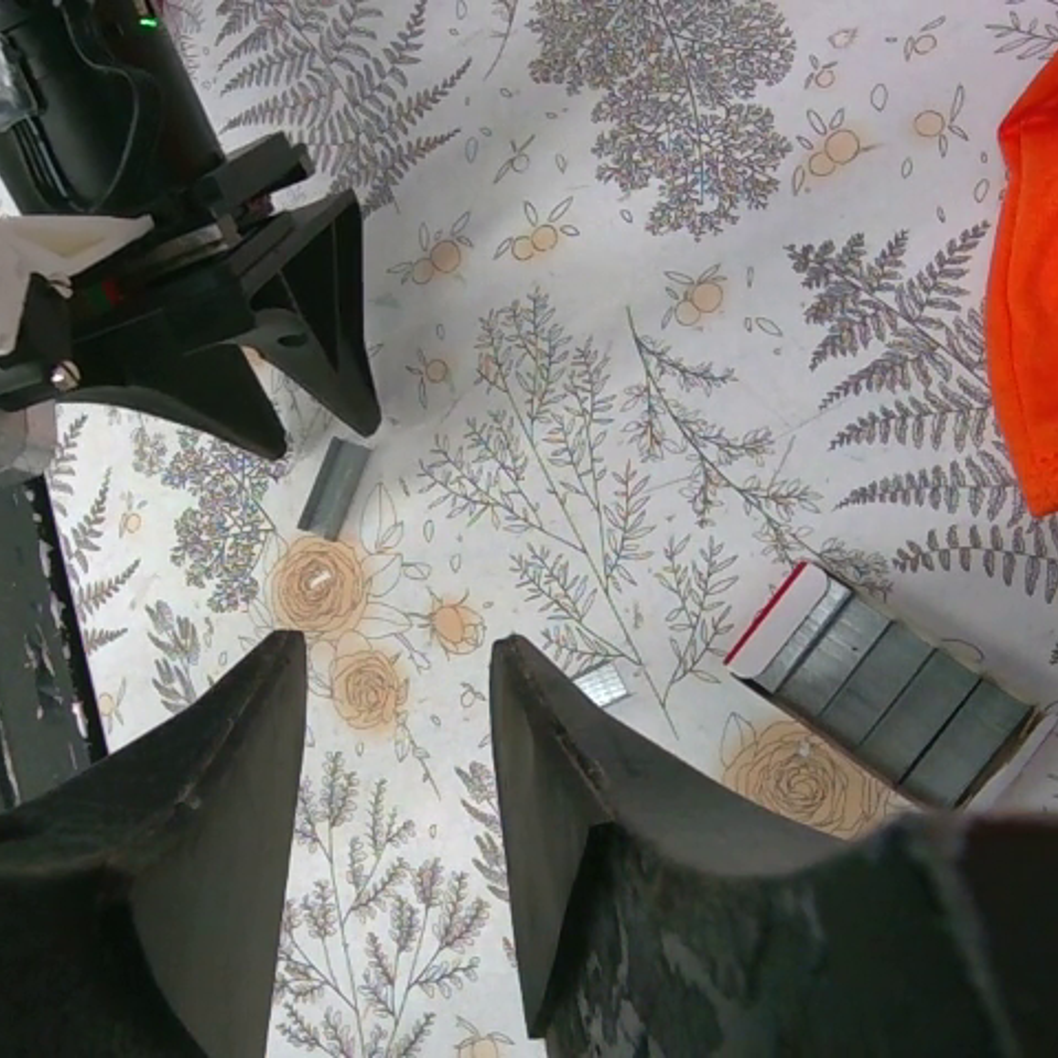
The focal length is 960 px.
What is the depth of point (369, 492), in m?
0.343
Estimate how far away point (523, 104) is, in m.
0.341
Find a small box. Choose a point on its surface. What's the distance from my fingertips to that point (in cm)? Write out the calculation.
Where the fingertips would meet: at (396, 657), depth ≈ 14.9 cm
Small box: at (902, 706), depth ≈ 25.7 cm
Ahead = object depth - fingertip depth = 25.7 - 14.9 = 10.8 cm
Right of the fingertips ≈ 13.7 cm
Down from the fingertips ≈ 2.7 cm
Total distance = √(ahead² + right² + down²) = √(10.8² + 13.7² + 2.7²) = 17.7 cm
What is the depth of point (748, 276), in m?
0.299
